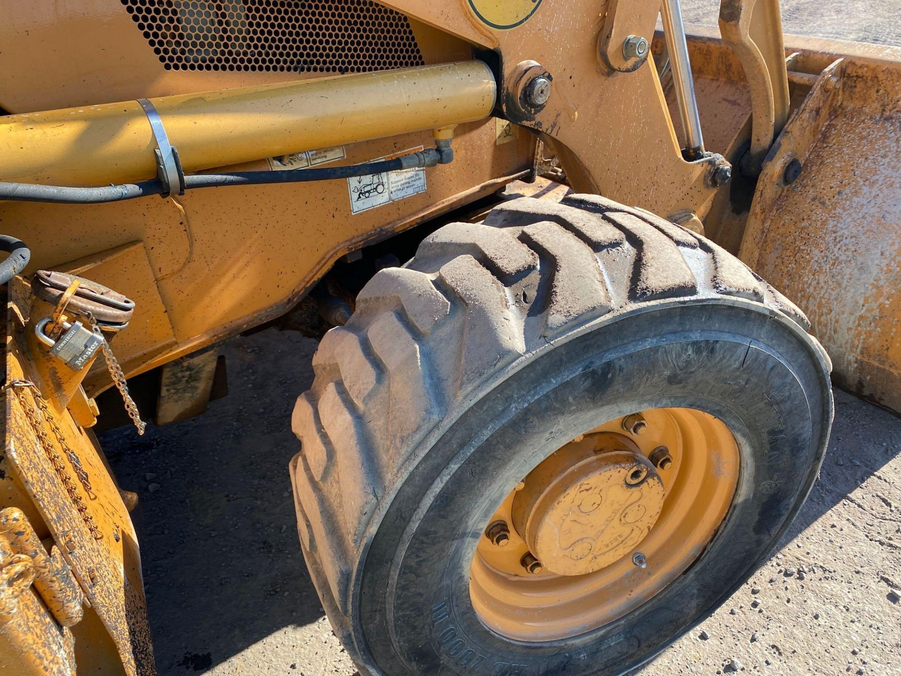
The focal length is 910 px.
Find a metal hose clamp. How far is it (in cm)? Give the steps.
Position in the image: (164, 153)
Opposite edges: (146, 98), (178, 194)
Size in pixels = √((178 − 146)² + (194 − 98)²) = 101 px
Physical size ≈ 12.5 cm
Depth = focal length × physical size / size in pixels = 910 × 12.5 / 101 = 112.6 cm
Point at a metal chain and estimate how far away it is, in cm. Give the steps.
Position in the image: (54, 453)
Opposite edges: (20, 380), (101, 538)
Size in pixels = √((101 − 20)² + (538 − 380)²) = 178 px
Physical size ≈ 20.5 cm
Depth = focal length × physical size / size in pixels = 910 × 20.5 / 178 = 104.8 cm
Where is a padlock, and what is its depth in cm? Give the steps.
Position in the image: (71, 343)
Opposite edges: (34, 330), (95, 351)
Size in pixels = √((95 − 34)² + (351 − 330)²) = 65 px
Physical size ≈ 7.5 cm
Depth = focal length × physical size / size in pixels = 910 × 7.5 / 65 = 105.0 cm
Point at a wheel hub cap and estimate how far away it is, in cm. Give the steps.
Position in the image: (586, 507)
Opposite edges: (522, 534), (659, 479)
Size in pixels = √((659 − 522)² + (534 − 479)²) = 148 px
Physical size ≈ 21.8 cm
Depth = focal length × physical size / size in pixels = 910 × 21.8 / 148 = 134.0 cm
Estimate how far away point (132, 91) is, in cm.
116.5
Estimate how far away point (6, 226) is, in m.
1.116
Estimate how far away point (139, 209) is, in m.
1.203
